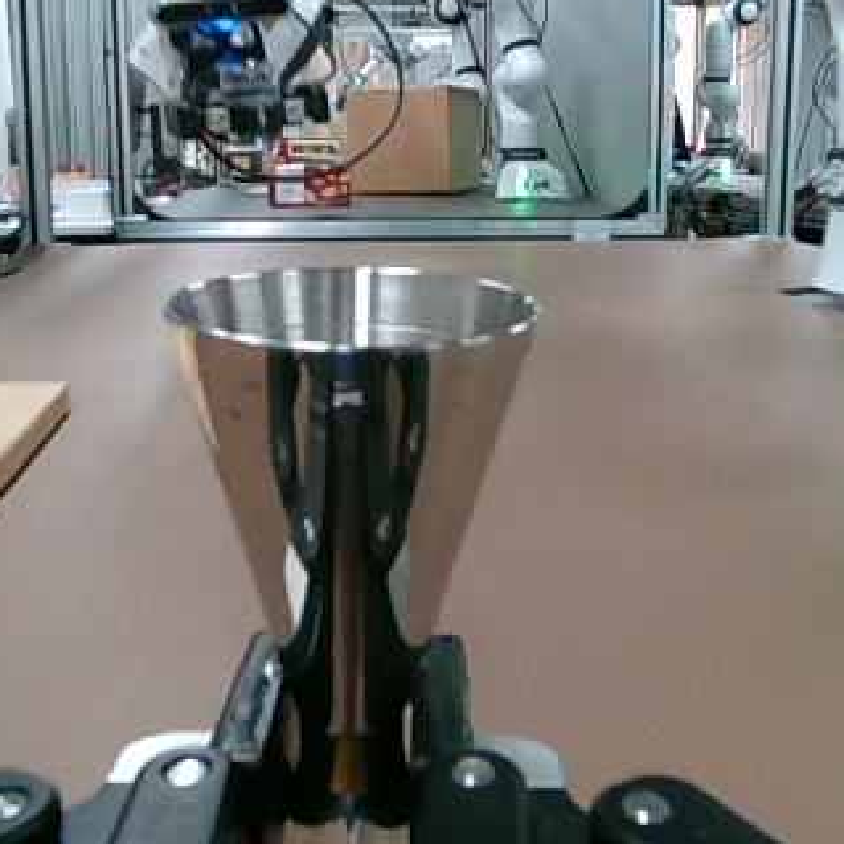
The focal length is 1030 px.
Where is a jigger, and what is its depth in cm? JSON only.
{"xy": [353, 390], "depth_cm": 10.8}
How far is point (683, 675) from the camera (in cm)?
29.6
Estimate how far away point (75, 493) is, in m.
0.456
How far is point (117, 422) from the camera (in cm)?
57.3
